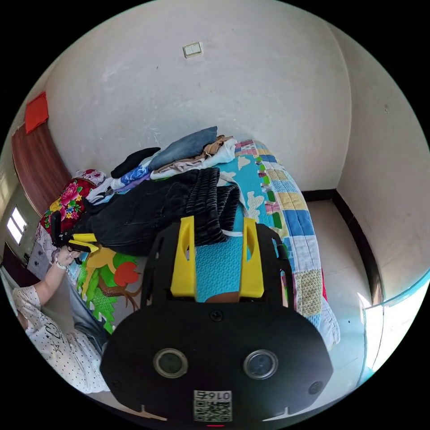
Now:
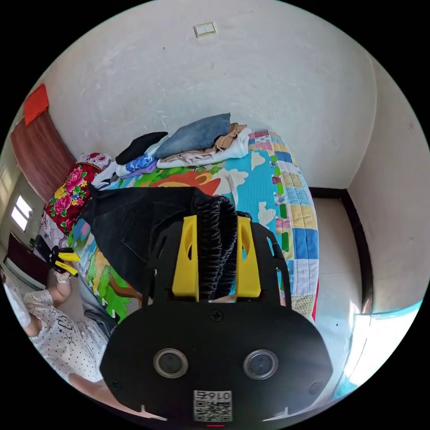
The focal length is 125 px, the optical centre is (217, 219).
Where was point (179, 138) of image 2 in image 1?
[171, 150]
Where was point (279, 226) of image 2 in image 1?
[269, 210]
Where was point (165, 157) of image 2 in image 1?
[158, 168]
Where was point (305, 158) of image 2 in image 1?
[290, 164]
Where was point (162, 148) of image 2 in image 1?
[155, 160]
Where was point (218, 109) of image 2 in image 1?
[206, 124]
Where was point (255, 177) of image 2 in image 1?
[242, 175]
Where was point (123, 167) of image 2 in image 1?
[118, 180]
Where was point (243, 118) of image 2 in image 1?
[229, 131]
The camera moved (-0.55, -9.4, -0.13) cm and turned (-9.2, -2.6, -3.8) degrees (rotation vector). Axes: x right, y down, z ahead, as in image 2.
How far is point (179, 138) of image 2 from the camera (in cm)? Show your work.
Match in image 1: (171, 150)
Lens distortion: too large to triangulate
Depth by eye ≈ 67.8 cm
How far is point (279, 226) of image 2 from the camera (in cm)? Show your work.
Match in image 1: (269, 210)
Lens distortion: too large to triangulate
Depth by eye ≈ 33.3 cm
